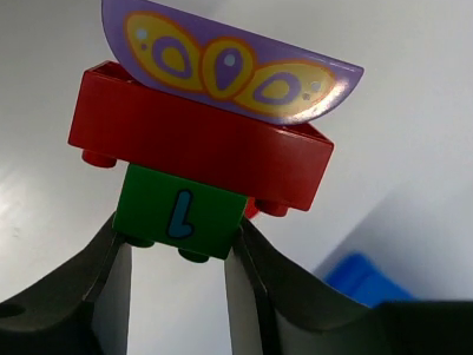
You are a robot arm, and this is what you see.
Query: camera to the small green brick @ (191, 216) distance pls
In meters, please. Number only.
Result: 0.118
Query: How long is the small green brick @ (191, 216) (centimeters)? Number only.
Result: 3.1
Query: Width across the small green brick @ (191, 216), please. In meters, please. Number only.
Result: 0.018
